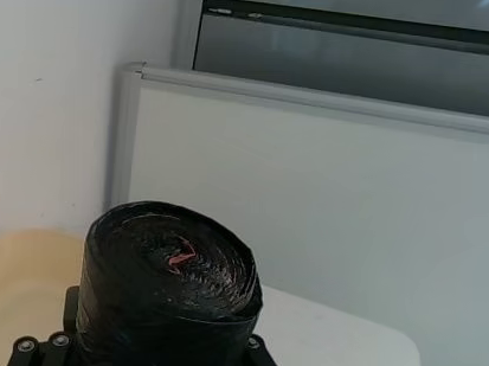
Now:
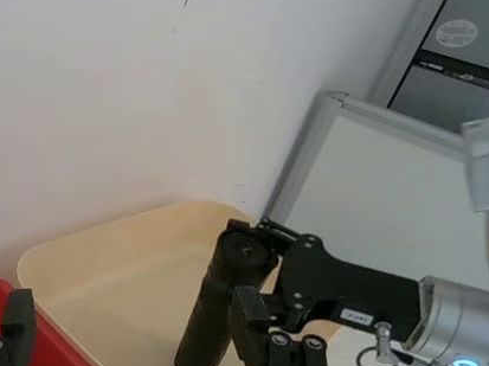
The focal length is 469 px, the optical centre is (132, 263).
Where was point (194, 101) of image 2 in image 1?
out of view
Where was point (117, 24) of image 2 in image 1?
out of view
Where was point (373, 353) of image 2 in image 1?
hidden
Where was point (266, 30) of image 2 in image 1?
[20, 21]
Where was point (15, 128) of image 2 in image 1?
out of view
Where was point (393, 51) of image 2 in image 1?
[181, 3]
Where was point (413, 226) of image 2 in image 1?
[247, 181]
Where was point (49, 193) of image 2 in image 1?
out of view
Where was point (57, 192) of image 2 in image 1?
out of view
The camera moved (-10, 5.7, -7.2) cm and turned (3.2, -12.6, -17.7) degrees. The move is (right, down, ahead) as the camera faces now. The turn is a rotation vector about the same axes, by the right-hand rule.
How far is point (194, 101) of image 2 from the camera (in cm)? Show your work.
In image 1: out of view, so can't triangulate
Depth by eye ≈ 56.3 cm
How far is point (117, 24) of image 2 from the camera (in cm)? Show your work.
In image 1: out of view, so can't triangulate
Depth by eye ≈ 41.9 cm
